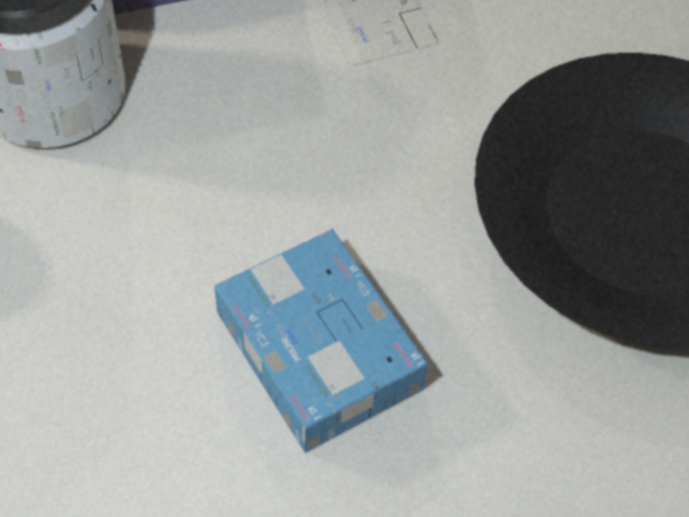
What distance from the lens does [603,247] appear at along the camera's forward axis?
64.8 centimetres

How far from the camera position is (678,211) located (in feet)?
2.170

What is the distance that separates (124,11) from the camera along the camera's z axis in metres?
0.728

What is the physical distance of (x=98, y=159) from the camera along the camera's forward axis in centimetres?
67.3

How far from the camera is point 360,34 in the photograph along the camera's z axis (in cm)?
72.4

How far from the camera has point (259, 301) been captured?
59.7 cm

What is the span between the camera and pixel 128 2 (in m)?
0.723

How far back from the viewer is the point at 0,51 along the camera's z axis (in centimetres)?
60.6

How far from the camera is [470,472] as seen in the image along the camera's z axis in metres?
0.584

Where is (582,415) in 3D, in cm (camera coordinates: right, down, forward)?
(11.1, 7.4, 60.1)

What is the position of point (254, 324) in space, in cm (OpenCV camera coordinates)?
(-4.1, 3.0, 59.1)

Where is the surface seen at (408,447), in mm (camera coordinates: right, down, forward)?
(30, 87, 590)
